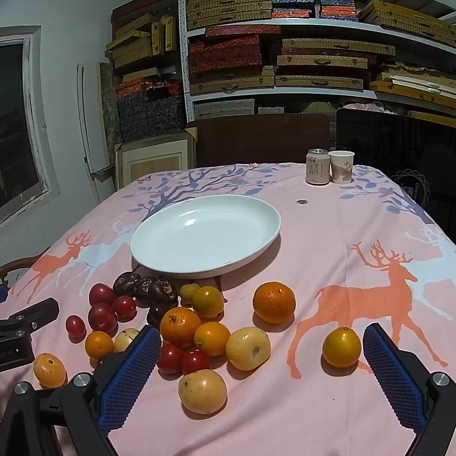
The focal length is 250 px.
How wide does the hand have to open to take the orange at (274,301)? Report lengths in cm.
4.7cm
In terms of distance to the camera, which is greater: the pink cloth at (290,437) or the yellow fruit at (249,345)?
The yellow fruit
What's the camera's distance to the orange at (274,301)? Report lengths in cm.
26.4cm
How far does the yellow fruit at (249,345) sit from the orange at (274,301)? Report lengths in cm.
6.0cm
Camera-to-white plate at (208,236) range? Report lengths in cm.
43.9cm
